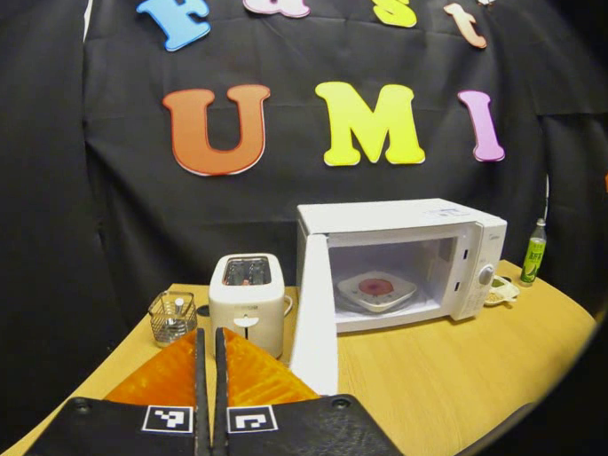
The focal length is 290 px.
How far is the microwave oven near <406, 258> away from the food near <375, 288>? -> Roughly 14.2 centimetres
The spot at <42, 179> and the spot at <184, 224>: how much farther off is the second one? -> Roughly 29.9 centimetres
How much distance lies between the spot at <211, 169> and the spot at <42, 179>, point to point? -> Roughly 47.7 centimetres
So how far away from us is the food near <375, 288> in this picture? -> Roughly 63.1 centimetres
Judging from the image, how far is the spot at <430, 216> from the spot at <144, 81>? -> Roughly 87.3 centimetres
How much distance lies between the spot at <184, 224> and the spot at <146, 95>, point to point? -> Roughly 47.0 centimetres
In this picture, how far from the camera is the microwave oven near <406, 258>? -> Roughly 70.6 centimetres
Which of the two, the spot at <430, 216> or the spot at <211, 169>, is further from the camera? -> The spot at <211, 169>
